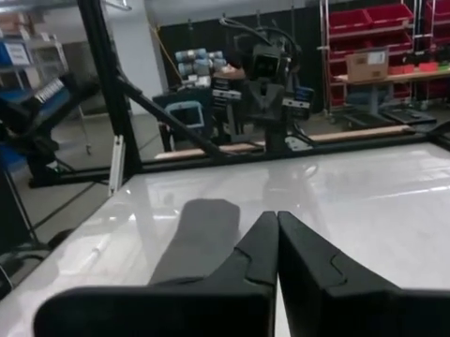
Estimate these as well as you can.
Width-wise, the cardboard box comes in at 0.32 m.
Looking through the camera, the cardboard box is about 2.47 m away.
